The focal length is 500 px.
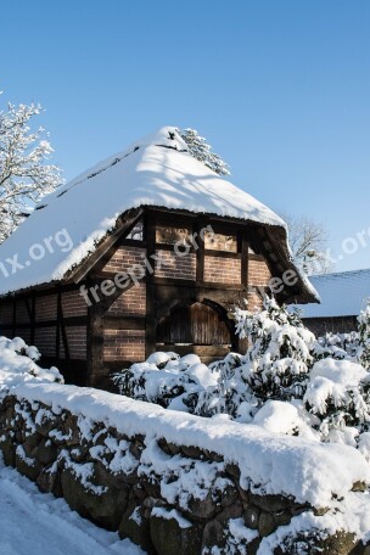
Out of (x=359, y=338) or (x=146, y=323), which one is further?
(x=146, y=323)

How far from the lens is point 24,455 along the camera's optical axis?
16.3 ft

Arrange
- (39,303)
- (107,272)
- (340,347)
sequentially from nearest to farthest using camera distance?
(340,347), (107,272), (39,303)

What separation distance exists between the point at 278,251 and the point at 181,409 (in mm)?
6927

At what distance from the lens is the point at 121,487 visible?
12.0 ft

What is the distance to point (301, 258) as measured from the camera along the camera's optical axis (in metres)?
44.4

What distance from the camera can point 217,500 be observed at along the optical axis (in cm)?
290

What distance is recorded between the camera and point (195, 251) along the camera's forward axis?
1041 cm

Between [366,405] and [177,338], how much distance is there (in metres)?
6.87

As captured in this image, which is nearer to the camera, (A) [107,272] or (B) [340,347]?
(B) [340,347]

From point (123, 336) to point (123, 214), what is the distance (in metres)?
2.23

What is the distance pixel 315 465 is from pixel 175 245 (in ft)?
25.4

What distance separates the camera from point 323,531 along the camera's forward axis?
8.08 ft

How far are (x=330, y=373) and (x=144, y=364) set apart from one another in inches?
99.7

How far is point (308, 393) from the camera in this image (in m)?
3.88

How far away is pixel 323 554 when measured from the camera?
8.04 ft

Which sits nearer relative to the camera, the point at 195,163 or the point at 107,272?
the point at 107,272

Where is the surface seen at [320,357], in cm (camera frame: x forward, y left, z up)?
(483, -130, -77)

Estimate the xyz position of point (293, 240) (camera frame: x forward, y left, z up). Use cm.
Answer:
(4743, -1015, 343)

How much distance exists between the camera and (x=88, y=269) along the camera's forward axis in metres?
8.53

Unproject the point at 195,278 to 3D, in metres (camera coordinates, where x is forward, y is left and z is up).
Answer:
(10.32, -0.21, -0.02)

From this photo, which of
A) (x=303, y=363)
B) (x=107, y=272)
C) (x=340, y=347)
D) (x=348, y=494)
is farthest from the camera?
(x=107, y=272)

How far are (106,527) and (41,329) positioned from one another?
25.8 ft
